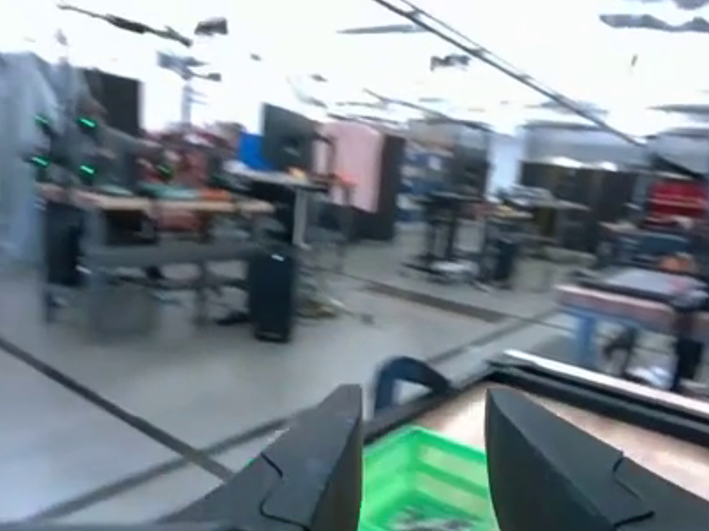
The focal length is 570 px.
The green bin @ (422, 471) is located 400 millimetres from the end effector's fingertips.
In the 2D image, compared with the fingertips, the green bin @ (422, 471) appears lower.
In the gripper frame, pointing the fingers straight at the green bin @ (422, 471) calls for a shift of 27 millimetres right and 239 millimetres down.
